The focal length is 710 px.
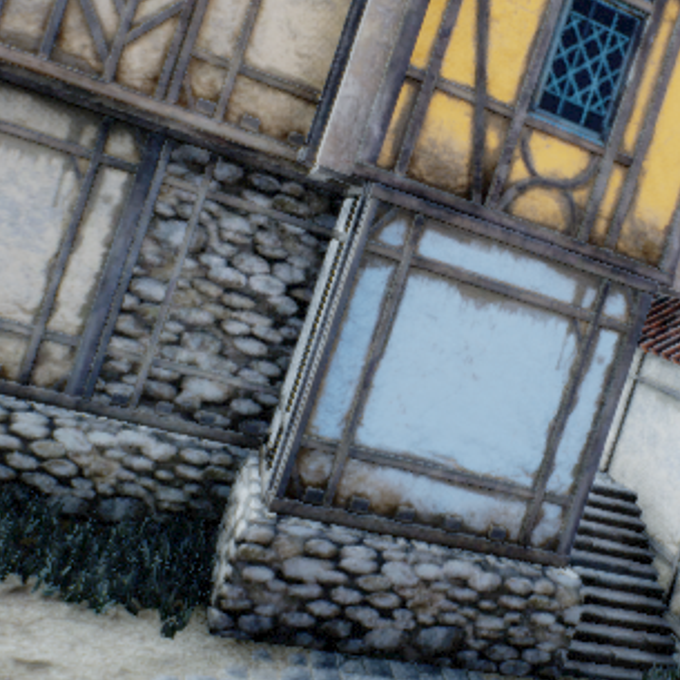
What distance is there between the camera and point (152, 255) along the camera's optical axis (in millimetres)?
7585

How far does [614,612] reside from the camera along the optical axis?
779cm

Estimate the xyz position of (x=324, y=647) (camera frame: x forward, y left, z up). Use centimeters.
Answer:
(660, 7, -264)

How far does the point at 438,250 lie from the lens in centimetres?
634

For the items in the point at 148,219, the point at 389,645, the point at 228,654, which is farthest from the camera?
the point at 148,219

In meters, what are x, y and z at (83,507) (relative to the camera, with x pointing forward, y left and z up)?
(7.77, 2.43, -1.59)

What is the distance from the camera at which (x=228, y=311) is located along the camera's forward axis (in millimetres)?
7782

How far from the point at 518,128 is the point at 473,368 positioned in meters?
2.28

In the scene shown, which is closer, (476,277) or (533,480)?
(476,277)

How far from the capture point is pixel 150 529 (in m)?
7.62

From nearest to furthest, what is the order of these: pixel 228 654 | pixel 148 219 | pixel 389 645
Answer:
pixel 228 654
pixel 389 645
pixel 148 219

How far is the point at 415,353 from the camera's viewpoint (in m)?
6.50

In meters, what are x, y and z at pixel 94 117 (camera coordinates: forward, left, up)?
(7.27, 2.32, 2.20)

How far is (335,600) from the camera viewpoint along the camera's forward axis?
6533mm

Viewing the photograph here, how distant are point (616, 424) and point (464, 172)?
5.31 meters

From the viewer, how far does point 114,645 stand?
19.8 ft

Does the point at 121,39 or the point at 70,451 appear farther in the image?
the point at 70,451

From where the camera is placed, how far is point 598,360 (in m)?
6.75

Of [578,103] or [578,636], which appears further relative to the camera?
[578,636]

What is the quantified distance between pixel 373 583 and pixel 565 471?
6.89 ft

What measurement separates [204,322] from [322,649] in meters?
3.35

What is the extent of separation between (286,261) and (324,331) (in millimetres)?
1576

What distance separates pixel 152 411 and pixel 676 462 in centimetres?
609
